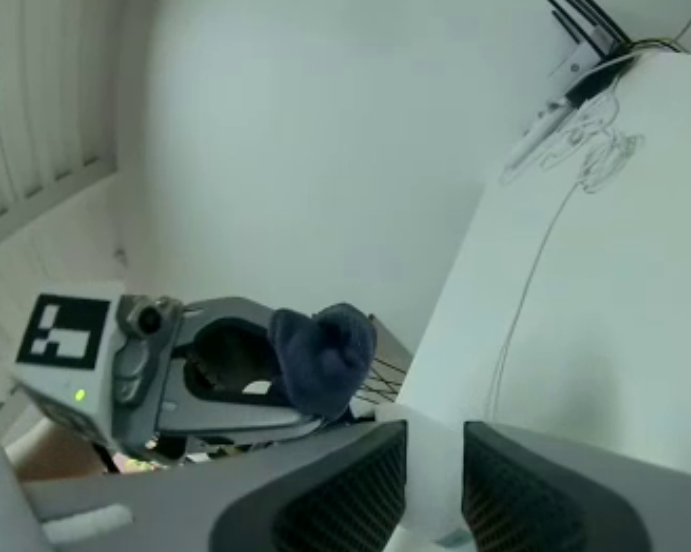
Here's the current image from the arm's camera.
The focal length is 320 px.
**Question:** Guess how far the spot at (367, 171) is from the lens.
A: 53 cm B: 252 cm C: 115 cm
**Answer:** C

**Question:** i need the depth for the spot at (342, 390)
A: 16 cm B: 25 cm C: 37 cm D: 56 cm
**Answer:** A

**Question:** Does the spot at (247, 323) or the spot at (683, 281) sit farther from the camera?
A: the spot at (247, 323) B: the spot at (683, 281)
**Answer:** A

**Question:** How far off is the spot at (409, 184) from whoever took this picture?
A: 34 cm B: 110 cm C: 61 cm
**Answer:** B

